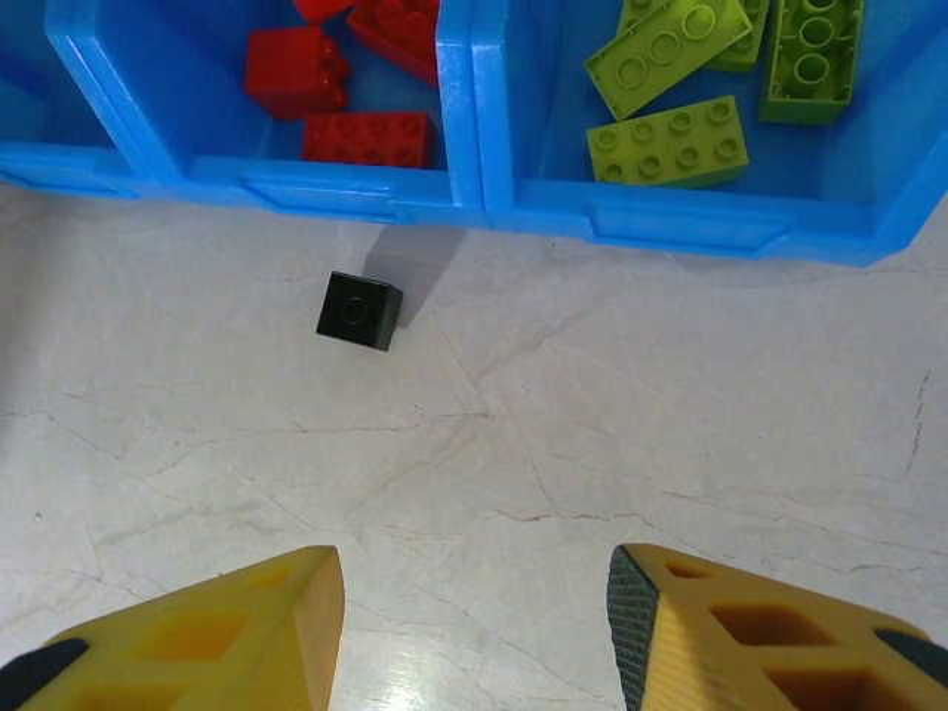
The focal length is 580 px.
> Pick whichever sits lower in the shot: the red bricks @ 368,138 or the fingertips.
the fingertips
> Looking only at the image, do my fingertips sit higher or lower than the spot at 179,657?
higher
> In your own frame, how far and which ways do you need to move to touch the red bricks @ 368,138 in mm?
left by 51, up by 43 and forward by 232
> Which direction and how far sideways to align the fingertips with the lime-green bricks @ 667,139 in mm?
right by 86
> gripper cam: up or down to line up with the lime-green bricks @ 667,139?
up
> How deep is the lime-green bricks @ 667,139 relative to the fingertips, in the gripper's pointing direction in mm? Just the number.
204
